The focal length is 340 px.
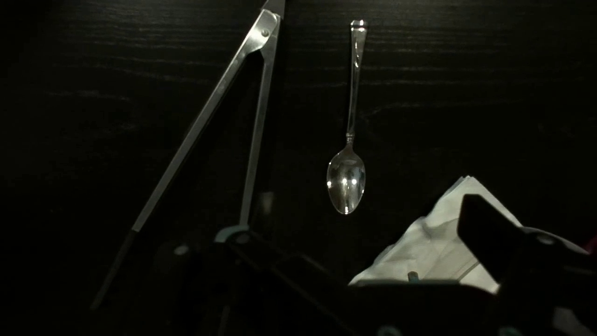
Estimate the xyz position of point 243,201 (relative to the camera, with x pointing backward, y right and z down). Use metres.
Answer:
(-0.318, -0.054, 0.030)

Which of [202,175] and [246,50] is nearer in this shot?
[246,50]

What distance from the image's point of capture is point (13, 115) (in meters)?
0.29

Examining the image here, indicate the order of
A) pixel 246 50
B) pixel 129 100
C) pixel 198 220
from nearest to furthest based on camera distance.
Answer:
pixel 246 50 < pixel 129 100 < pixel 198 220

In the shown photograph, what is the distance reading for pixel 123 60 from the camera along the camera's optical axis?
276 millimetres

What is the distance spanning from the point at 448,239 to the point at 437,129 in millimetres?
110

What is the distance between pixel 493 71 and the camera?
288 mm

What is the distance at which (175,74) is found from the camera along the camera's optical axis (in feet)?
0.92

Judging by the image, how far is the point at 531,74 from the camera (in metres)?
0.29

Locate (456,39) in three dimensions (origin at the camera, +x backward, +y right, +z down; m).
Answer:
(-0.279, 0.126, -0.106)

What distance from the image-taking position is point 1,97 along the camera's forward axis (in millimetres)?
282

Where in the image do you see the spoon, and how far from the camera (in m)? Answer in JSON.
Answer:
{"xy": [346, 179], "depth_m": 0.304}

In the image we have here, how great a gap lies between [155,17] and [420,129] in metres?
0.24

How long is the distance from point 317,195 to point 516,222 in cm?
19.4

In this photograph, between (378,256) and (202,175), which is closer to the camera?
(202,175)

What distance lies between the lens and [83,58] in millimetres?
275

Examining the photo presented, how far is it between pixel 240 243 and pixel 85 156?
0.26m

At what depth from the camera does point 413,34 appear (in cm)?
27.6
